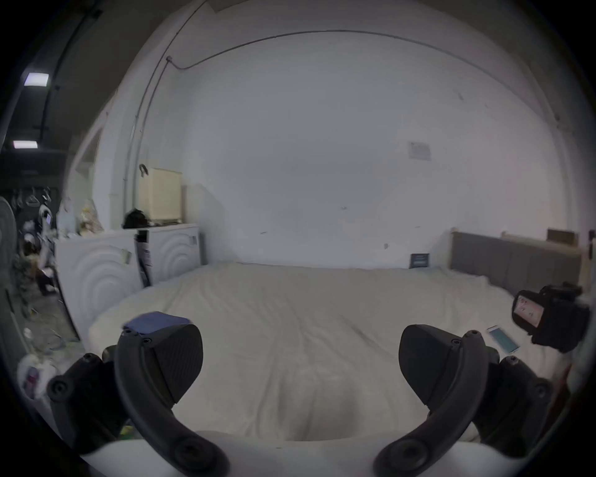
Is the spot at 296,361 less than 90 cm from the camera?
Yep.
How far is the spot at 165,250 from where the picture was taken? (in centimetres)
103.5
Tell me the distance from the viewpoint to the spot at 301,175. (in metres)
1.331
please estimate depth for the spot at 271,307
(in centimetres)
70.0
